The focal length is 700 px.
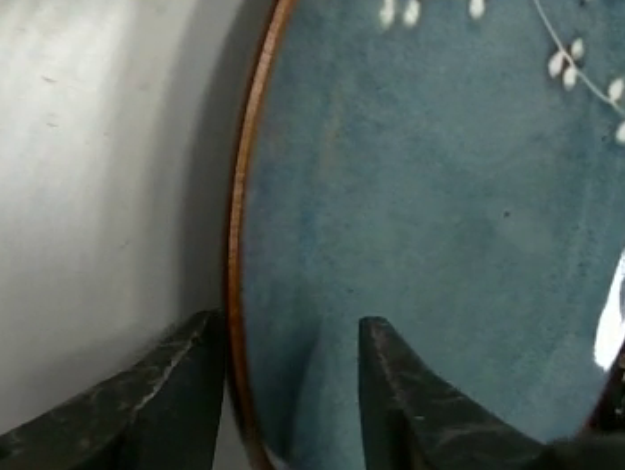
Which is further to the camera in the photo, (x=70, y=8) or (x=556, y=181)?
(x=556, y=181)

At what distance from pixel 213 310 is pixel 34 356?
0.039 meters

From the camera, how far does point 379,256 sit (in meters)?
0.176

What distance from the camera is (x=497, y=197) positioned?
8.32 inches

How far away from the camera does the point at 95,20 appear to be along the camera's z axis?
0.394 ft

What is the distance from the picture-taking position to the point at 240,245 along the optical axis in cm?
12.1

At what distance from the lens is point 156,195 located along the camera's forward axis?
5.35 inches

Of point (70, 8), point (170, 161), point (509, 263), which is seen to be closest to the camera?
point (70, 8)

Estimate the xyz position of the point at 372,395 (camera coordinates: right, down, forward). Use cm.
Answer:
(1.0, 2.6, 11.5)

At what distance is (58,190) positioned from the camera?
12.1 centimetres

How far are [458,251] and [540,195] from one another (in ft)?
0.149

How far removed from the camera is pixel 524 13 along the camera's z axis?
20.0 centimetres

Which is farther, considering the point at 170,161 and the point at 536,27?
the point at 536,27

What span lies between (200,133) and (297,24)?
0.097ft

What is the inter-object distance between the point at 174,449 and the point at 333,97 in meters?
0.080

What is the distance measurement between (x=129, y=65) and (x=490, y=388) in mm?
157

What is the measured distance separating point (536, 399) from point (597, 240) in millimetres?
62

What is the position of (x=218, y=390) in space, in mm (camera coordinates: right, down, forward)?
(-20, 33, 150)

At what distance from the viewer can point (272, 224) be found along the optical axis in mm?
140

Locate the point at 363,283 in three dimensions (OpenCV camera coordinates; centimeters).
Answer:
(1.3, 1.2, 17.3)

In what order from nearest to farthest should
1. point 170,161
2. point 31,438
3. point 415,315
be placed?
point 31,438 < point 170,161 < point 415,315

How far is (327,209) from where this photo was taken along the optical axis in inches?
6.17

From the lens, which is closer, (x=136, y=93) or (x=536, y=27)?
(x=136, y=93)
